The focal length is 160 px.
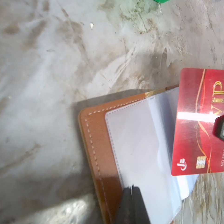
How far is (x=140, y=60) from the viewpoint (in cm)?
13.9

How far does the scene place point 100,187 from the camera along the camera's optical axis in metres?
0.09

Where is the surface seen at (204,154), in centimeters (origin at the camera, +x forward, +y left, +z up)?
(12.9, -8.1, -3.4)

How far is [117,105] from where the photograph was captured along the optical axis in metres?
0.10

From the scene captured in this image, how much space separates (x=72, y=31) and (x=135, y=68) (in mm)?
56

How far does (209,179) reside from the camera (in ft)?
0.68

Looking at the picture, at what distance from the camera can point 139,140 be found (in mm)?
114

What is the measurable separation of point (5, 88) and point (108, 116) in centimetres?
5.2

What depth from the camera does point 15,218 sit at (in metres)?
0.07

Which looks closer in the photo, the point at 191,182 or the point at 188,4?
the point at 191,182

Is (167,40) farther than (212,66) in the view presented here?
No

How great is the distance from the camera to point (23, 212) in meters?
0.07

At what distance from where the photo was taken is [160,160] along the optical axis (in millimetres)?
129

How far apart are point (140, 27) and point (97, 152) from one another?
0.373 ft

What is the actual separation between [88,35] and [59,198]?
0.09 meters

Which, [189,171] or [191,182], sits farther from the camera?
[191,182]

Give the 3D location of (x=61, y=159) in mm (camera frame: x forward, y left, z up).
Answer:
(86, 25, -23)
